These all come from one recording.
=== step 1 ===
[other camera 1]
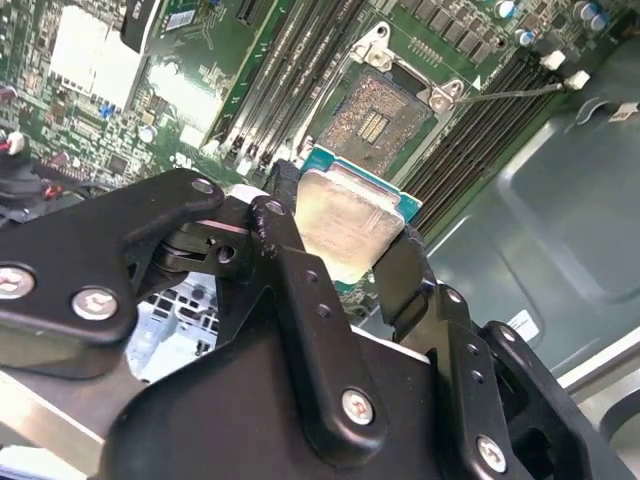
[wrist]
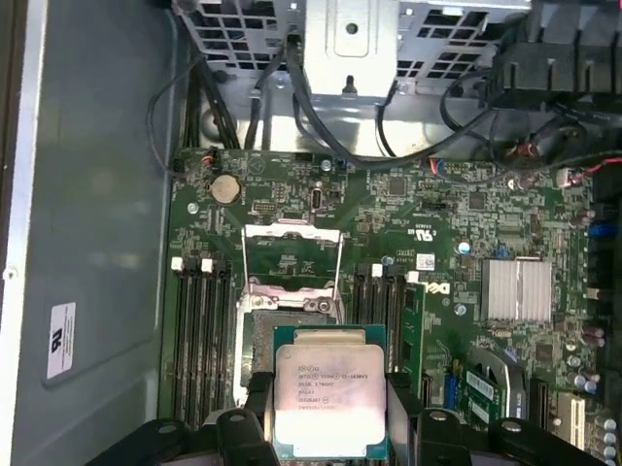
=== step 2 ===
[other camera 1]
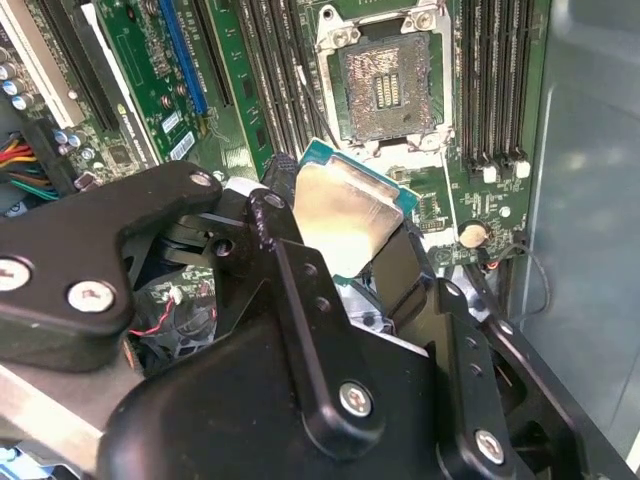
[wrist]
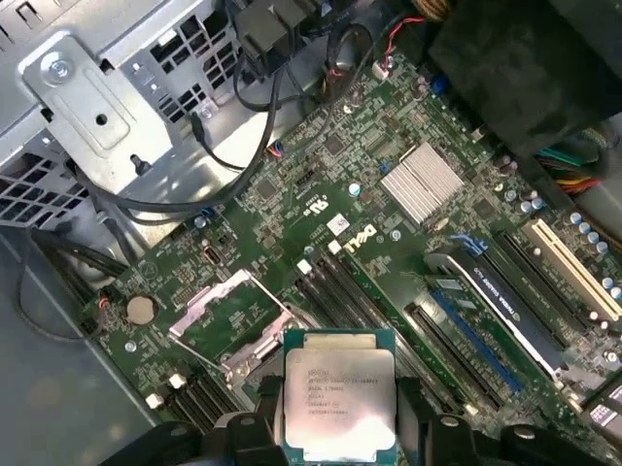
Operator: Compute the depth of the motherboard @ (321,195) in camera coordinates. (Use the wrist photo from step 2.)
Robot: About 27.9 cm
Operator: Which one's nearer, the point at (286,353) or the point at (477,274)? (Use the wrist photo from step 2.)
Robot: The point at (286,353)
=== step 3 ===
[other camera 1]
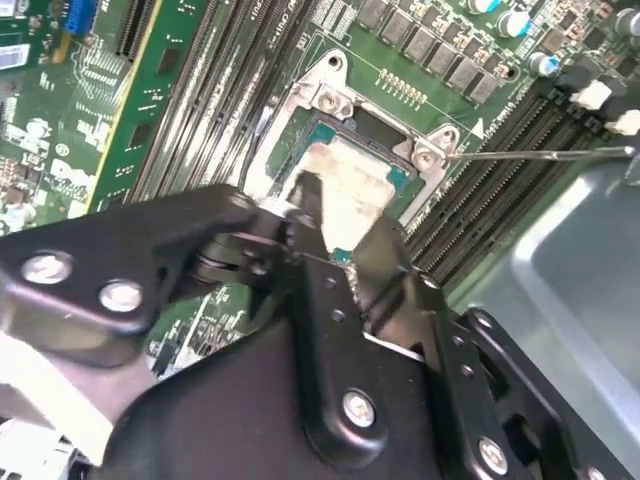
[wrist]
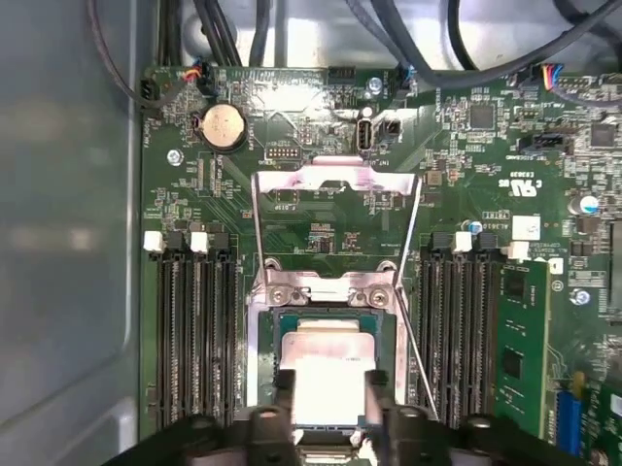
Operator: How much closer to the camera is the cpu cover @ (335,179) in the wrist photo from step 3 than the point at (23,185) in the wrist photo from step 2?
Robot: 4.7 cm
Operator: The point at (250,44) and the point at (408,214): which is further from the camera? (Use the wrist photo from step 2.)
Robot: The point at (408,214)
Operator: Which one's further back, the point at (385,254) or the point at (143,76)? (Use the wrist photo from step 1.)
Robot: The point at (385,254)
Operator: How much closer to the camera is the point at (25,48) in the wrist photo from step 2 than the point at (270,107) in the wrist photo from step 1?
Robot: 9.6 cm
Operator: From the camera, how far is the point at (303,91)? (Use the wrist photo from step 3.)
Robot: About 18.4 cm
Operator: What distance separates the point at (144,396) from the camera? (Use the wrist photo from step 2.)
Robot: About 27.0 cm
